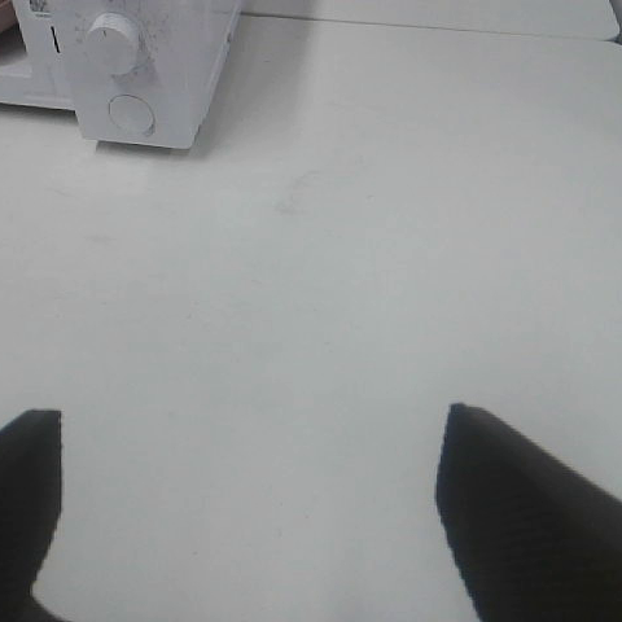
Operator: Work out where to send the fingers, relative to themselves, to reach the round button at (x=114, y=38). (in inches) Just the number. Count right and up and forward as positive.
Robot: [-3.3, +2.8, +14.4]
